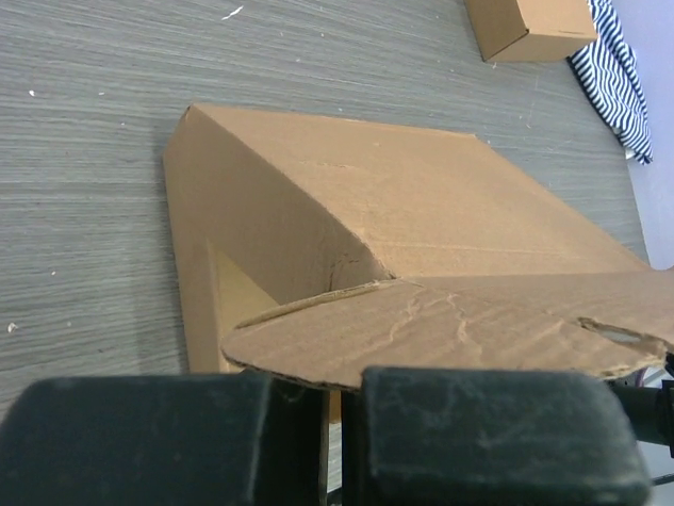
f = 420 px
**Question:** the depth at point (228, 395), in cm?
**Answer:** Around 3.4 cm.

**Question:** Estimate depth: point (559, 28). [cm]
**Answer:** It's about 49.8 cm away.

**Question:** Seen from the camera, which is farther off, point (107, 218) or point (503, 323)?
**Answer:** It's point (107, 218).

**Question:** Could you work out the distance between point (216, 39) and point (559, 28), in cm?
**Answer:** I get 41.9 cm.

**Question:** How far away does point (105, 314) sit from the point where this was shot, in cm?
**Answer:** Close to 24.5 cm.

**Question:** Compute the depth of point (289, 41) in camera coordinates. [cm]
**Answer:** 35.1 cm, roughly.

